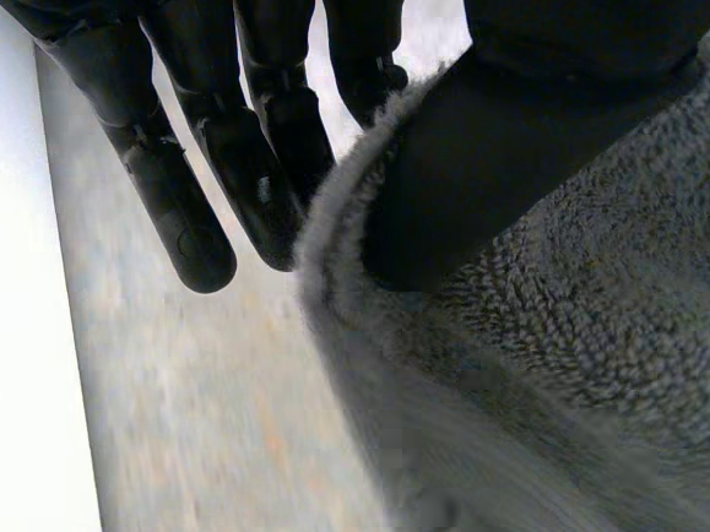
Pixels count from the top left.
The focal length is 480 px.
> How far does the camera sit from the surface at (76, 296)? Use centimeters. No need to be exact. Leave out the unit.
71
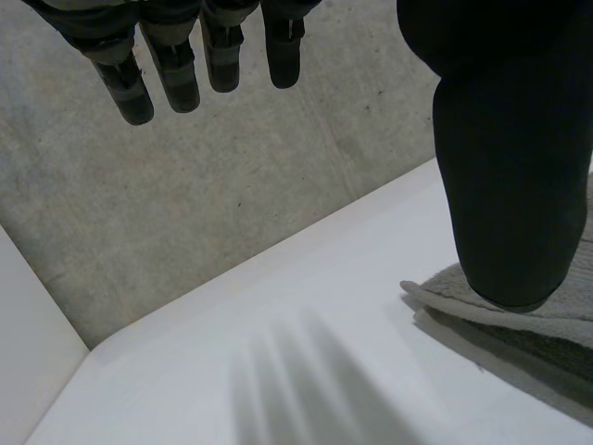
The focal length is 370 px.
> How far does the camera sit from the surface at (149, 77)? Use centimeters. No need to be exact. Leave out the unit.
62
